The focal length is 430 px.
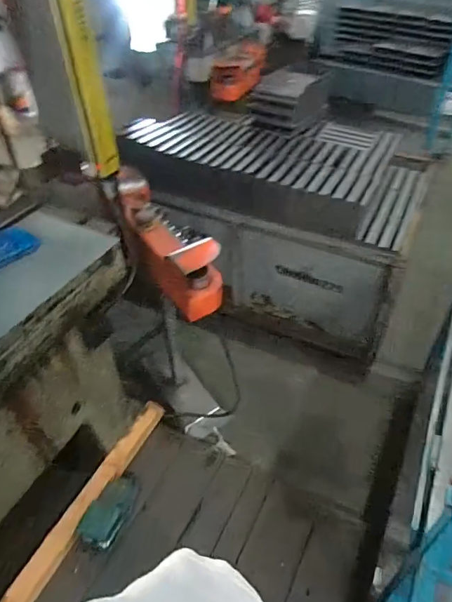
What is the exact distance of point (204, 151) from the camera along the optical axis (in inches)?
60.32

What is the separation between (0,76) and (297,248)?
1713 millimetres

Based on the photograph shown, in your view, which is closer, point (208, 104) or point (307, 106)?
point (307, 106)

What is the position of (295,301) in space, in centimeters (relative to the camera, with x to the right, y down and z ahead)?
(28.0, 0.1, 170.7)

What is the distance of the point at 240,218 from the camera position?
1580 millimetres

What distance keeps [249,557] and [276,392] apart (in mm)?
608

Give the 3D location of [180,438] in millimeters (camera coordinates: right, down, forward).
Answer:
(-149, 456, 1459)

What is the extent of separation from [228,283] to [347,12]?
5.856 ft

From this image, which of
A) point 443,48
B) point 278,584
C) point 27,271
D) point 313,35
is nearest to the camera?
point 27,271

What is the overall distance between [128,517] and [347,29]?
104.91 inches

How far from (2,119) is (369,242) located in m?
1.911

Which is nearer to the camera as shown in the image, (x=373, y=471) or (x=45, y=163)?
(x=373, y=471)

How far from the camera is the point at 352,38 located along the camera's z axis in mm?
2434

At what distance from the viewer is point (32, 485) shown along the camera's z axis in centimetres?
113.6

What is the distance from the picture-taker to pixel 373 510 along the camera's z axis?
135.4 centimetres

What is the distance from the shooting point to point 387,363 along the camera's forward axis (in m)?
1.680

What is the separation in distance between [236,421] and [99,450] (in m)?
0.529

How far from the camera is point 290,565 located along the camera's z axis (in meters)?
1.226

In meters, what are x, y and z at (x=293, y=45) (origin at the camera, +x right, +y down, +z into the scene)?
(0.343, -1.293, 2.116)

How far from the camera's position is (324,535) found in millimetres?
1249

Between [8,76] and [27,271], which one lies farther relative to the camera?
[8,76]

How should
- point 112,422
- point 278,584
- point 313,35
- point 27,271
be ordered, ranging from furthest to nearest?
point 313,35
point 112,422
point 278,584
point 27,271

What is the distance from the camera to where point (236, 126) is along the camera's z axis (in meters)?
1.670
